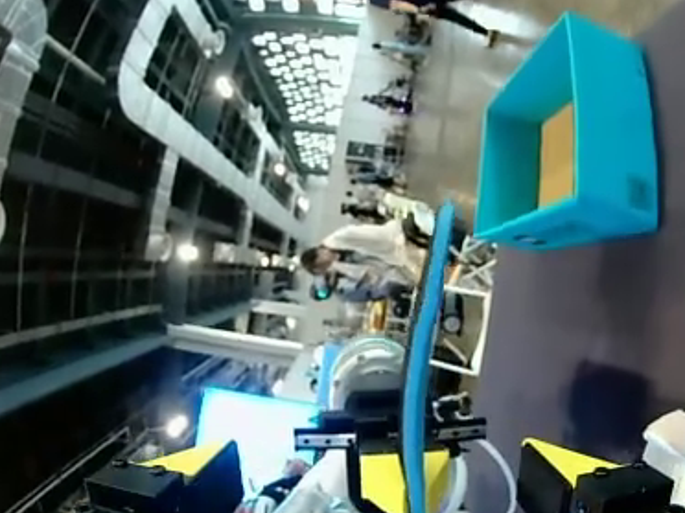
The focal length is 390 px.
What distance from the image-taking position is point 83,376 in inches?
178.27

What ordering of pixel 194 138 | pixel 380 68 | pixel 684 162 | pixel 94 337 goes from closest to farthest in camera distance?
pixel 684 162 → pixel 94 337 → pixel 194 138 → pixel 380 68

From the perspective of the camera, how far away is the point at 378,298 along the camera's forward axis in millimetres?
3792

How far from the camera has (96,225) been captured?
4940mm

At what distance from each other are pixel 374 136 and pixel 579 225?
7.277 meters

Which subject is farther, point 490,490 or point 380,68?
point 380,68

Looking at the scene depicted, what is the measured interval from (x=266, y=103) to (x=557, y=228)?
26.881ft

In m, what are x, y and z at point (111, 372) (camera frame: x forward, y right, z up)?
(5.153, -3.705, -1.683)

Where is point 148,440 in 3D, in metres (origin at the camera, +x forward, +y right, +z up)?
(5.677, -3.533, -3.093)

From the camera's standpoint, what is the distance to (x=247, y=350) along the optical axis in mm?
6289

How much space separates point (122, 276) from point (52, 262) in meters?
1.745

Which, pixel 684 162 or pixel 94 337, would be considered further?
pixel 94 337

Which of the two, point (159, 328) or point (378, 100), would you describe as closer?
point (159, 328)

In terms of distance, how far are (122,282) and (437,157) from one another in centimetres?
534.6

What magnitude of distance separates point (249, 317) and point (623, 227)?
7.377m

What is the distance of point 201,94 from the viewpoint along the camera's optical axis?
6760 mm

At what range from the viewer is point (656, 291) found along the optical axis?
0.362m

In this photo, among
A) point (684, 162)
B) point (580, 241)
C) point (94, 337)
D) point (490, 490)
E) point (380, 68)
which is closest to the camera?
point (684, 162)

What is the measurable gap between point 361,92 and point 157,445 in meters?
7.672

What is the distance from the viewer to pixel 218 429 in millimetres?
1821

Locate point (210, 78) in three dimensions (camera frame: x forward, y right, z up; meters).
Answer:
(6.842, -2.651, 3.587)

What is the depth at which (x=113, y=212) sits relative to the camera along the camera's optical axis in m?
5.271

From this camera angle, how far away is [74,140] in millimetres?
4026
